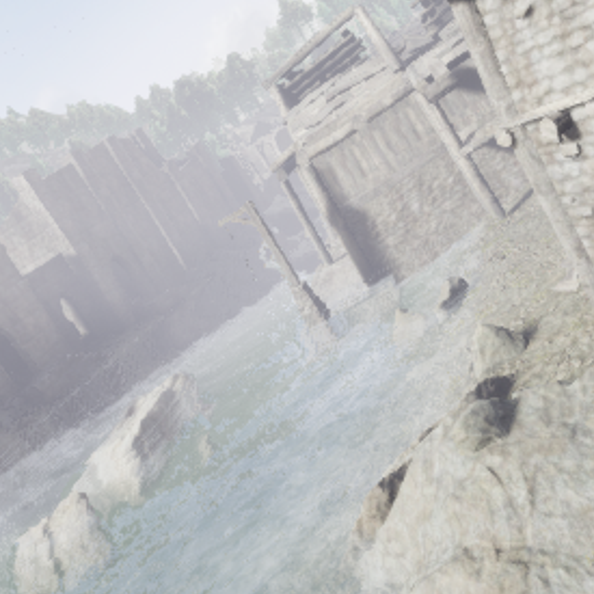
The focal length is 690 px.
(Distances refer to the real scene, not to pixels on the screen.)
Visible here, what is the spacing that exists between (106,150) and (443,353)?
140 feet

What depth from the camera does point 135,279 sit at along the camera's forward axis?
51.2 metres

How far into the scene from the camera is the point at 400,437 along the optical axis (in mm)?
14438

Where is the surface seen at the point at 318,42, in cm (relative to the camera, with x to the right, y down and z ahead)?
(87, -1078, 2815)

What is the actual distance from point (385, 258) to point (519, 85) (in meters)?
16.3

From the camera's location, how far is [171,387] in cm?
2660

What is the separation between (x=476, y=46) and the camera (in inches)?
403

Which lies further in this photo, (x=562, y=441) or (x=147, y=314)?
(x=147, y=314)

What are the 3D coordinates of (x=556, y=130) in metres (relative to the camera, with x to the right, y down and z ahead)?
(3.62, -2.37, 9.65)

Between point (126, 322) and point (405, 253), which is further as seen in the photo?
point (126, 322)

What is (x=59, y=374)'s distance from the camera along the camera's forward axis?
1561 inches

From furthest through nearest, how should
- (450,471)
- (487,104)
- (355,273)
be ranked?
1. (355,273)
2. (487,104)
3. (450,471)

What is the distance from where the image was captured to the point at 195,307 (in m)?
47.3

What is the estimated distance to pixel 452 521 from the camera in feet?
31.0

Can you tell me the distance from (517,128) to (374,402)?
8.41 metres

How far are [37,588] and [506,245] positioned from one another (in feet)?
53.6

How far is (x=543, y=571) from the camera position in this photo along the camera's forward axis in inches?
306

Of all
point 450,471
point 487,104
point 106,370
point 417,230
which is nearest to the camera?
point 450,471

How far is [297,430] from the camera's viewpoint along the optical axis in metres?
19.2

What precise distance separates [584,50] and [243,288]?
38.2m

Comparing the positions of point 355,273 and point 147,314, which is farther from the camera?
point 147,314

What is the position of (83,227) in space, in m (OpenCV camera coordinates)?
(-15.30, -5.08, 48.41)

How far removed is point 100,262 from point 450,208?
1200 inches
